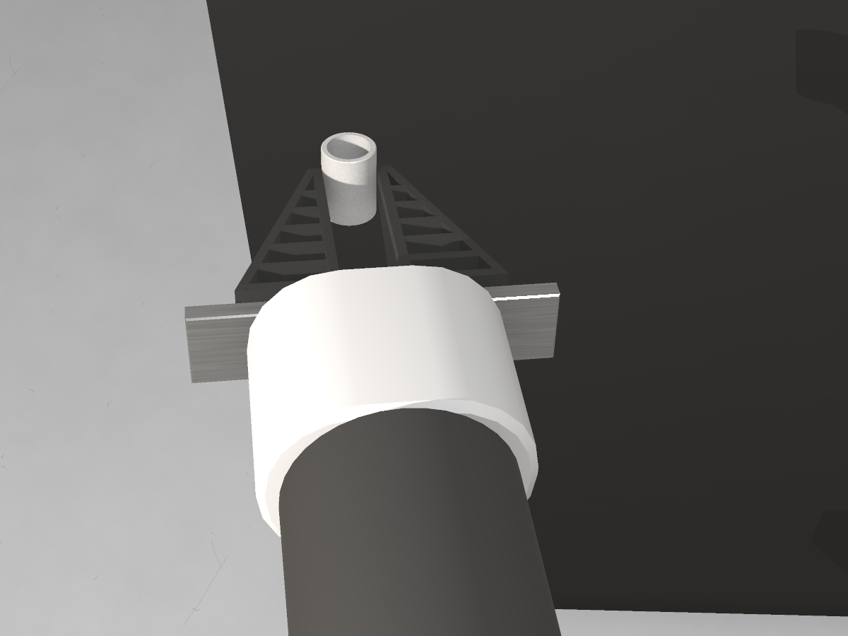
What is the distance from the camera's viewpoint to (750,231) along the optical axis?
2.687ft

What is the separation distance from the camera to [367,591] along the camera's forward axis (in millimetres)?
307

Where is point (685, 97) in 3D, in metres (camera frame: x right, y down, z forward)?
(0.129, -0.109, 0.733)

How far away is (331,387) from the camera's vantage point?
0.35 metres

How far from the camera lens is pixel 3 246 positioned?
57.83 inches

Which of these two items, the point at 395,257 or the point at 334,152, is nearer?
the point at 395,257

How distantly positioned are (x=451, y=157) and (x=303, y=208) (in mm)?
343

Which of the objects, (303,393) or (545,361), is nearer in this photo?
(303,393)

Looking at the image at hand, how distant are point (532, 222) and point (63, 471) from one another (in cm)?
66.1

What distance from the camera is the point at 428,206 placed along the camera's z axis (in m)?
0.44

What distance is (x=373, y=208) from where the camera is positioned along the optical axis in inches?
18.54

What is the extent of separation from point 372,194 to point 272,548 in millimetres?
855

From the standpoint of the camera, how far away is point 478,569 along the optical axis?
1.018ft

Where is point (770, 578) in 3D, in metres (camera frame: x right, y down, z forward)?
(0.277, 0.208, 1.183)

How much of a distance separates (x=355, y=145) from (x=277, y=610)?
0.84 m

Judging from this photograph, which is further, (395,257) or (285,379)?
(395,257)

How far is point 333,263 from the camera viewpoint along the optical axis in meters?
0.41
